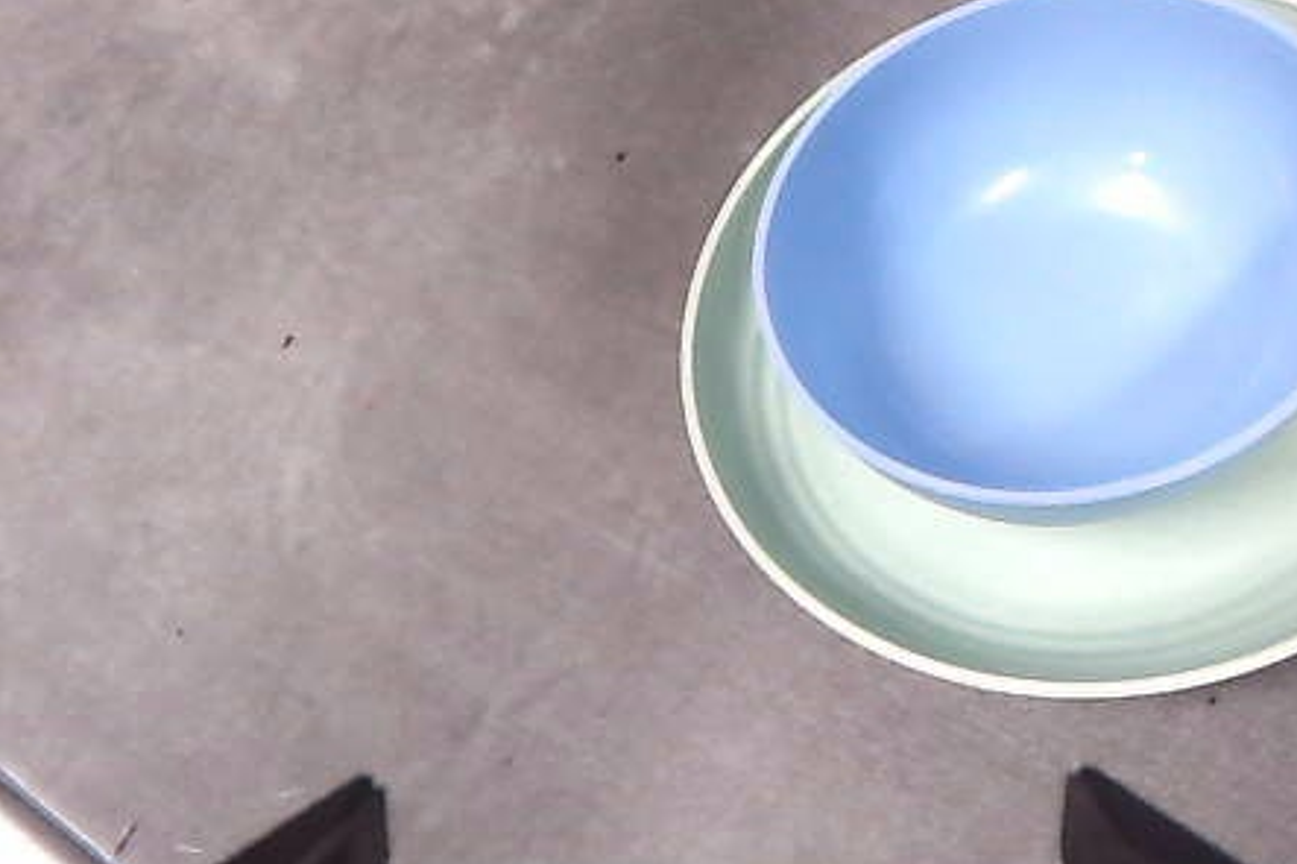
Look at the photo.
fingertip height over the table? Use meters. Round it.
around 0.19 m

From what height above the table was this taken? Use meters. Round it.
around 0.31 m

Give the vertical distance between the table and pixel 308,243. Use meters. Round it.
around 0.00 m

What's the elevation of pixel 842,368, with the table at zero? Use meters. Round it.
around 0.02 m

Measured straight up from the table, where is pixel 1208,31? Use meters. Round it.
around 0.05 m

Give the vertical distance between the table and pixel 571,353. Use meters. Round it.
around 0.00 m

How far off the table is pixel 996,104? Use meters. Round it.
around 0.03 m

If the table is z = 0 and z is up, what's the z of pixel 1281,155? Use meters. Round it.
around 0.03 m

